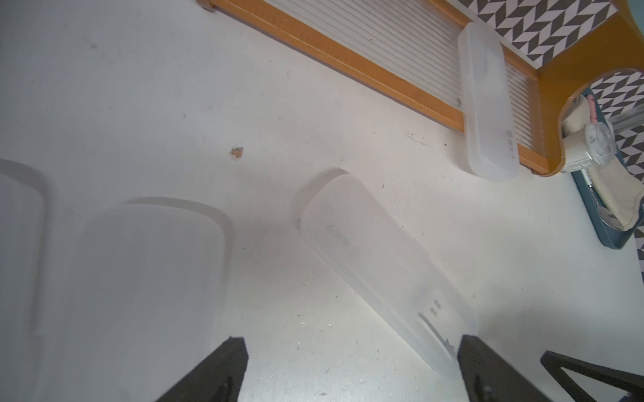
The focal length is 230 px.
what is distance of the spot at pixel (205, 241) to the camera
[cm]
The depth is 17.1 centimetres.
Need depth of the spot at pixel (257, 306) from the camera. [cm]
17.6 centimetres or so.
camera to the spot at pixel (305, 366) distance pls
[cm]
Estimated at 18.2 centimetres.
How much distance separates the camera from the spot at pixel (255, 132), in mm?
About 203 millimetres from the camera.
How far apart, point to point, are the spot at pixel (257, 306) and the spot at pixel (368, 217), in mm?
Estimated: 128 millimetres.
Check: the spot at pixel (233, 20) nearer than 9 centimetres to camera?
no
